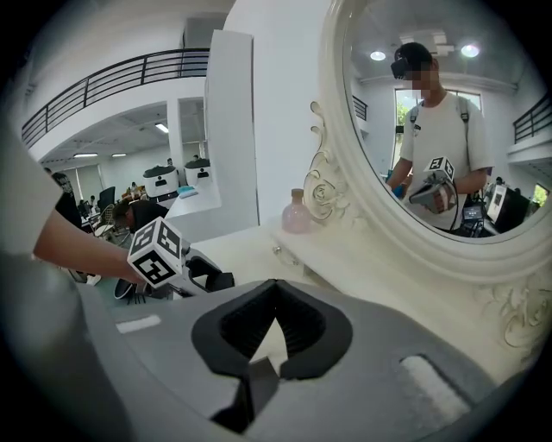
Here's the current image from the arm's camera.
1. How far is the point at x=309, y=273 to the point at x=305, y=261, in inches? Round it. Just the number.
3
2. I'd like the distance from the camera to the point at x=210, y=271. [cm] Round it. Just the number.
29
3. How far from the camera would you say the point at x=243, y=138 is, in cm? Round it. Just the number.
69
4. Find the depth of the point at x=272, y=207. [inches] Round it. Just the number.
29
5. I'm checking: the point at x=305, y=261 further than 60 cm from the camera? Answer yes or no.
No
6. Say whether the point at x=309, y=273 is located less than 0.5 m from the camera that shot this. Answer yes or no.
Yes
